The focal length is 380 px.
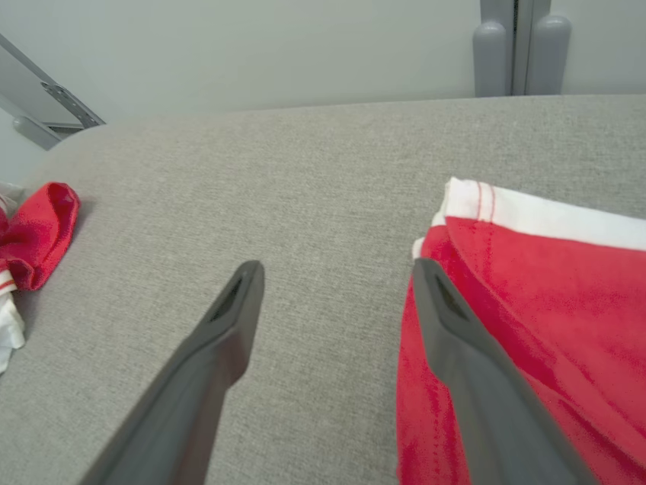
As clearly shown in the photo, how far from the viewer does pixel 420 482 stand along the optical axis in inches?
5.69

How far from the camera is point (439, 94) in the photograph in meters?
0.572

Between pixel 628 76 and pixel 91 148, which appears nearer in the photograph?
pixel 91 148

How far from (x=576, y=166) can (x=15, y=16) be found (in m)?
1.020

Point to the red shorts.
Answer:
(598, 334)

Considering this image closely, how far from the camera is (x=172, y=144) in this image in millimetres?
345

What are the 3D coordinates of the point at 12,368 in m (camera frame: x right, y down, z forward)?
(-0.231, 0.094, 0.275)

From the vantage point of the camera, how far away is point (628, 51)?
428 millimetres

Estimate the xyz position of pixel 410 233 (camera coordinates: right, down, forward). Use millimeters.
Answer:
(48, -5, 205)

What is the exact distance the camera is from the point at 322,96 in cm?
65.7

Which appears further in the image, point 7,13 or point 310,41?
point 7,13

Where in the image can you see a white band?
(598, 228)

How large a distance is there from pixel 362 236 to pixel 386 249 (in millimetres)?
17

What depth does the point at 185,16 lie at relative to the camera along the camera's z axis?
597mm

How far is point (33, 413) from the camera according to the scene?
246 millimetres

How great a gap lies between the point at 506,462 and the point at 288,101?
711 mm

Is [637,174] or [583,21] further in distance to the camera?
[583,21]

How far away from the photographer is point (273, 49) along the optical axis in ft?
1.975

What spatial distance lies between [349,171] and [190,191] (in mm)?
129
